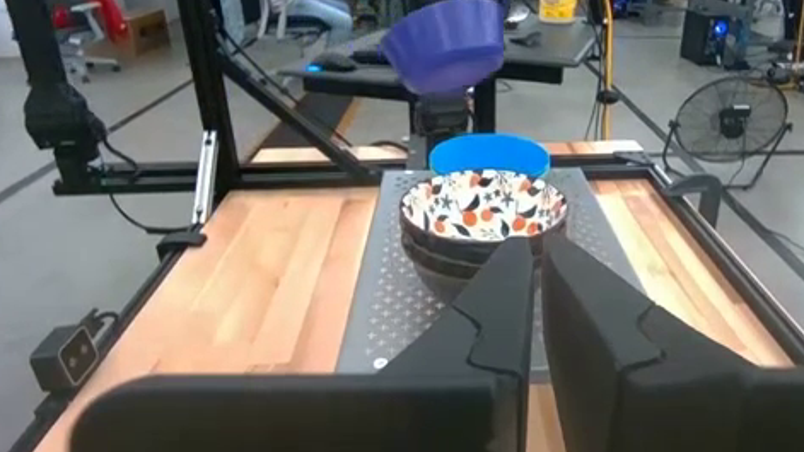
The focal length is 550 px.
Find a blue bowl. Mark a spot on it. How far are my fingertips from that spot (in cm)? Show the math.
Where the fingertips would meet: pixel (538, 258), depth ~ 10.9 cm
Blue bowl: pixel (442, 48), depth ~ 48.1 cm
Forward = object depth - fingertip depth = 48.1 - 10.9 = 37.2 cm
Right of the fingertips ~ -4.6 cm
Down from the fingertips ~ -11.9 cm
Distance = sqrt(forward**2 + right**2 + down**2) = sqrt(37.2**2 + (-4.6)**2 + (-11.9)**2) = 39.3 cm
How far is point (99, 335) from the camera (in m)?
0.590
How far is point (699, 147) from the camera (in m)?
2.928
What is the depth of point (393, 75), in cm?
135.6
